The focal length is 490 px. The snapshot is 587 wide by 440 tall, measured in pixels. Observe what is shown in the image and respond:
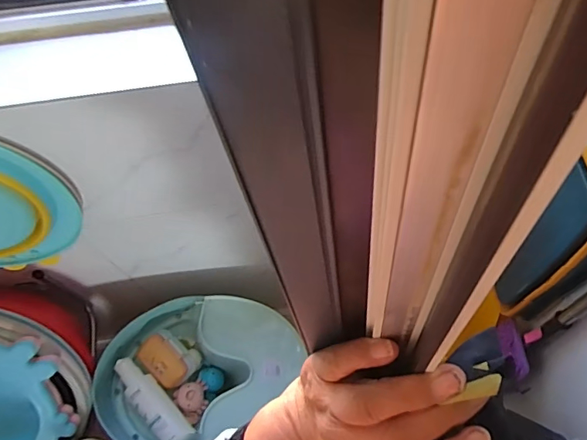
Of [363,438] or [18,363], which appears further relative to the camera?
[18,363]

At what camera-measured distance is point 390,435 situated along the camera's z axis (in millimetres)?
225

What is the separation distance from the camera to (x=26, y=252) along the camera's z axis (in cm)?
92.1

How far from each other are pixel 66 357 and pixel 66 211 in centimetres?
31.2

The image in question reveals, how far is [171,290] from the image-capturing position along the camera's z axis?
4.102 feet

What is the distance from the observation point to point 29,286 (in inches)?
43.78

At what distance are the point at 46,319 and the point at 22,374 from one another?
0.201 meters

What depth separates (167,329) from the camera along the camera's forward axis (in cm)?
118.0

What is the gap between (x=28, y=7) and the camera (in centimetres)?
84.5

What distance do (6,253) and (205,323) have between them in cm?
39.9

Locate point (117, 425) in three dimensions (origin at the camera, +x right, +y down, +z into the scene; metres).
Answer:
(-0.354, 0.432, 1.045)

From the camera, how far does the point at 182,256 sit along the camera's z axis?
3.787 feet

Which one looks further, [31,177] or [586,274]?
[31,177]

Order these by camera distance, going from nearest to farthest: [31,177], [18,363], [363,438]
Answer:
[363,438] < [31,177] < [18,363]

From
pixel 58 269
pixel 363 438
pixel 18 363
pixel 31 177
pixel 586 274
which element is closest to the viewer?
pixel 363 438

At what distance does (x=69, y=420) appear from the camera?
1.002 meters

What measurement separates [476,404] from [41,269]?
104.8 cm

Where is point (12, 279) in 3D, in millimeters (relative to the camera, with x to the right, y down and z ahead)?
(-554, 130, 1084)

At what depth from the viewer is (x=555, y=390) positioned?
89.8cm

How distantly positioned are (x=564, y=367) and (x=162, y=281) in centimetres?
91.8

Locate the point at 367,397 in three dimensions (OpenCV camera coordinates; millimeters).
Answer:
(37, 88, 229)

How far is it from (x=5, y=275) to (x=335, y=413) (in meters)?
1.003
